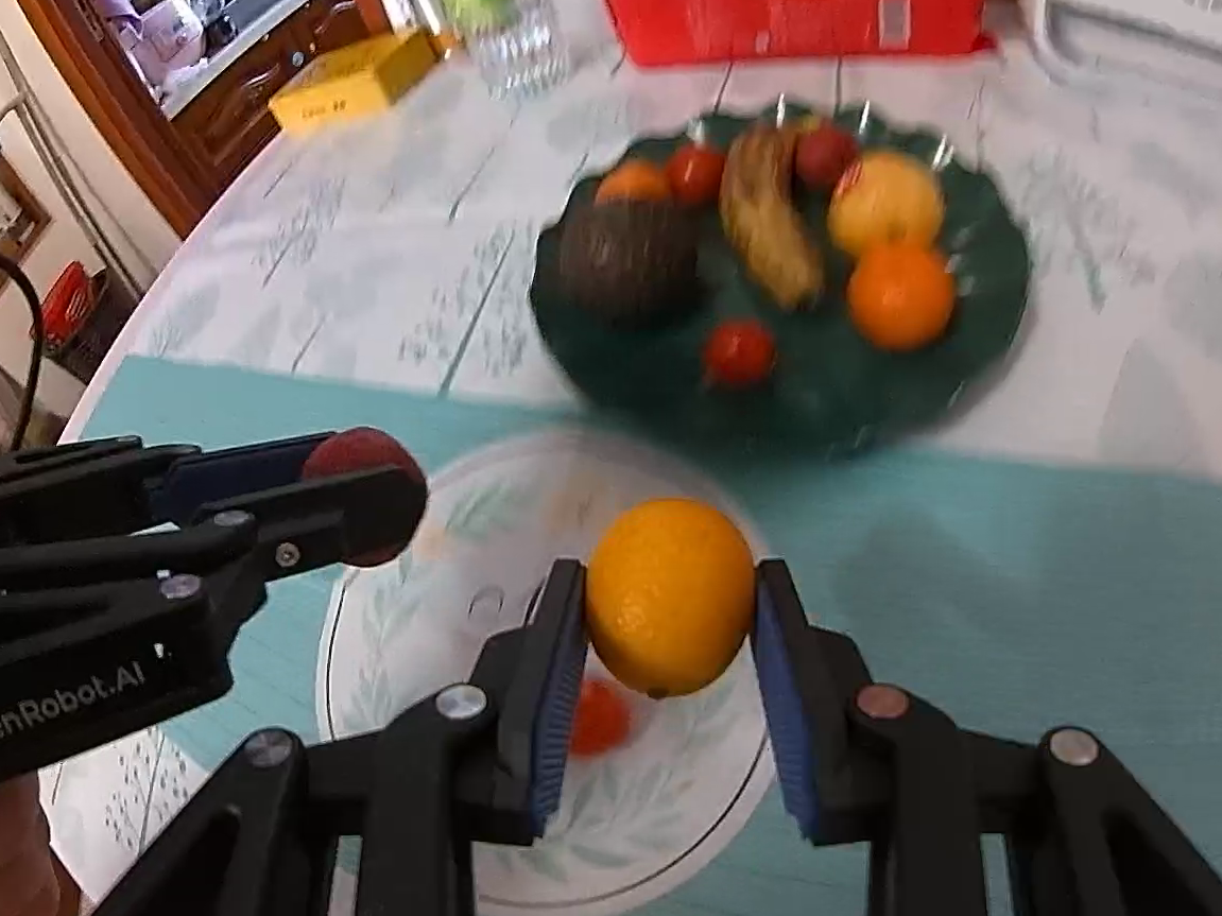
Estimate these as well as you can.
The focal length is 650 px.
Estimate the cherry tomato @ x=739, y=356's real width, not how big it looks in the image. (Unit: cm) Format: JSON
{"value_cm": 3.0}
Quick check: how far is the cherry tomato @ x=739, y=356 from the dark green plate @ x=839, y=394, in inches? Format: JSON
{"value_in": 1.8}
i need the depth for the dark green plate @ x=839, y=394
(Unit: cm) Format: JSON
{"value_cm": 26.2}
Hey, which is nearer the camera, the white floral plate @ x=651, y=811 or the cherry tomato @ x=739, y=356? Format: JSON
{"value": "white floral plate"}
